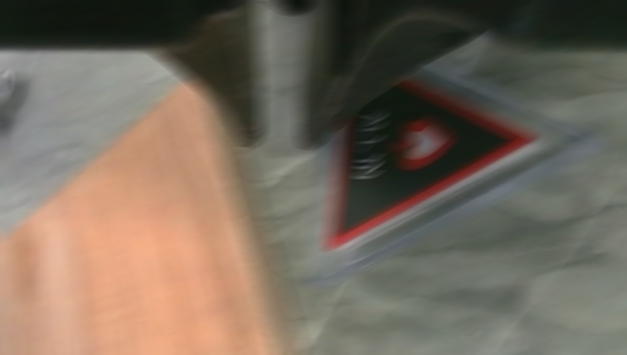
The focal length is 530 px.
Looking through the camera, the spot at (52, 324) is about 187 millimeters away.
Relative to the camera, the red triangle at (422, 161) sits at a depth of 135 millimeters.
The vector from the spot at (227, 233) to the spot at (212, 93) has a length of 57 millimeters.
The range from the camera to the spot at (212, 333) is 143 millimeters.
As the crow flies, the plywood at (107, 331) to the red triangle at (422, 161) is 116 millimeters.
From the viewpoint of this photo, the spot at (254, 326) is 136 millimeters away.
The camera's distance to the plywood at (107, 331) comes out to 169 millimeters.
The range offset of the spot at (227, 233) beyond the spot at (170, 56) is 66 millimeters.
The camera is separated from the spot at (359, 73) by 93 millimeters.
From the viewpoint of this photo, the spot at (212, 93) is 102 millimeters away.
